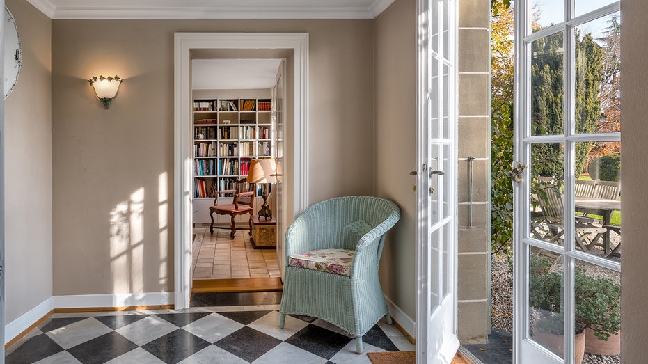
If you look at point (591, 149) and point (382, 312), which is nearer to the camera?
point (591, 149)

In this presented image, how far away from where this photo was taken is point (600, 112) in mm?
1513

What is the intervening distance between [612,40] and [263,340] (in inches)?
102

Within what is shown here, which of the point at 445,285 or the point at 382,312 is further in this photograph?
the point at 382,312

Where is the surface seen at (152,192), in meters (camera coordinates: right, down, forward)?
(-1.38, 0.08, 3.75)

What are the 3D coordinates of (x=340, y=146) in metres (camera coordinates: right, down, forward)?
(0.13, -0.30, 3.87)

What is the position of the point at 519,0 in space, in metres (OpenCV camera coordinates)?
(0.79, -0.74, 1.88)

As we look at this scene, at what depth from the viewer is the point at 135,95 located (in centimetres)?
370

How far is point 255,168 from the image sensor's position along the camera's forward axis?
235 inches

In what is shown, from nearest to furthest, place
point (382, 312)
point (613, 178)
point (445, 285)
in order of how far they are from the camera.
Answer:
point (613, 178), point (445, 285), point (382, 312)

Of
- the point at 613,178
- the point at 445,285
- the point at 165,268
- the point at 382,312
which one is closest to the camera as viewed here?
the point at 613,178

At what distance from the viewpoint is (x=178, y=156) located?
3709mm

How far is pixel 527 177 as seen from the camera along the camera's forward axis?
1901mm

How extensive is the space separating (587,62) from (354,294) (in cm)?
189

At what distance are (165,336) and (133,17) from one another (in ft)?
8.01

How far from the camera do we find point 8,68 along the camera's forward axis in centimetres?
292

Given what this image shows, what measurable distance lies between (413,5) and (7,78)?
2.59m

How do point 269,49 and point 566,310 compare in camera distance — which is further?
point 269,49

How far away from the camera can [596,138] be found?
5.01 ft

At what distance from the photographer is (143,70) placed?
370 cm

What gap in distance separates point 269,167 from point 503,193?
11.1 feet

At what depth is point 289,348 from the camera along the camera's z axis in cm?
298

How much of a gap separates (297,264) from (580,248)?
1.97 metres
